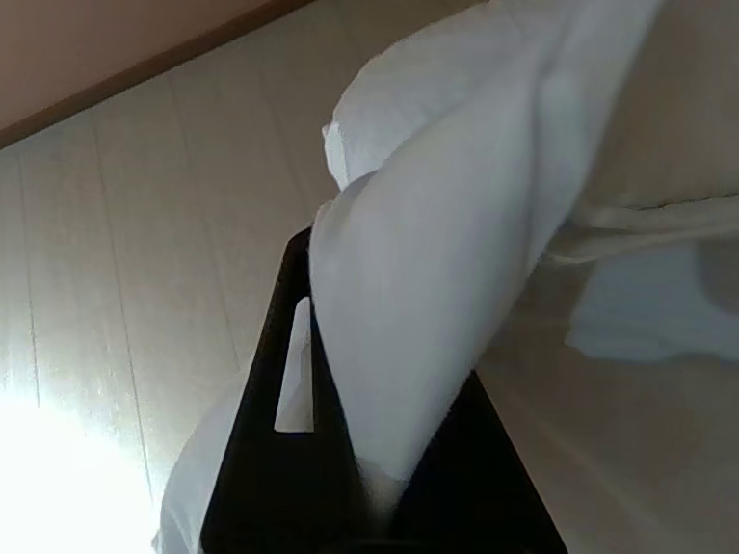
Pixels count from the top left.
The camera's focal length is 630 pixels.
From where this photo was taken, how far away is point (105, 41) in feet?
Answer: 4.2 feet
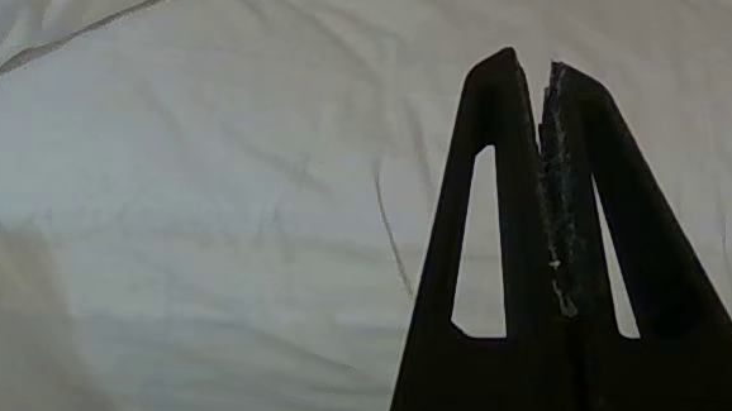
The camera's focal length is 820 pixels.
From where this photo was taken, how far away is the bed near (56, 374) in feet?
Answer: 1.7 feet
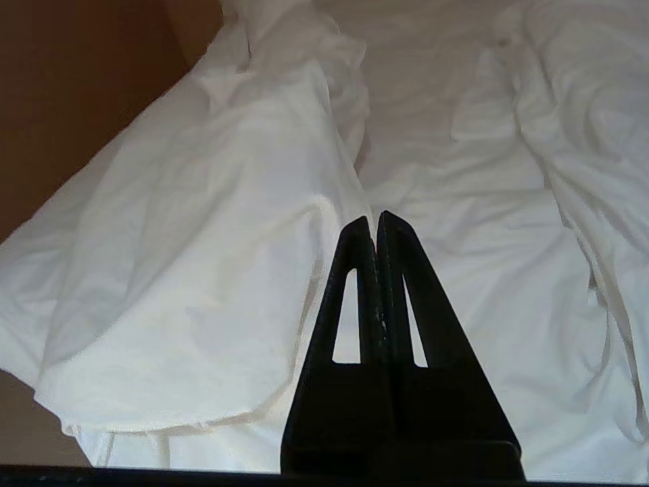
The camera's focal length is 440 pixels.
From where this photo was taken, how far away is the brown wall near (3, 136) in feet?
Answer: 4.8 feet
